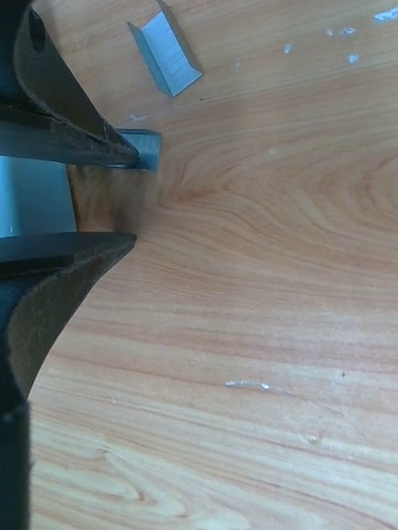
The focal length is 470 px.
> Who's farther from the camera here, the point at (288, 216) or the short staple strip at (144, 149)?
short staple strip at (144, 149)
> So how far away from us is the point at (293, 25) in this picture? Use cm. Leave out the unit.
12.0
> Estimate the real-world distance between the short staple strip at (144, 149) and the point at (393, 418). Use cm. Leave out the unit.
10.0
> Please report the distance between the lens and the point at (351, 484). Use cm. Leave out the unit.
12.0
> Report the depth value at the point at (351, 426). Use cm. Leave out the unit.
11.9
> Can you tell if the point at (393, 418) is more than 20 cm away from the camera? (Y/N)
N.
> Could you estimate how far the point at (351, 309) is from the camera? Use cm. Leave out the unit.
11.7
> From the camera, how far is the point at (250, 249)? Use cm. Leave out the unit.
12.9
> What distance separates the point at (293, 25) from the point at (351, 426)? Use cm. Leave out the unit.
10.4
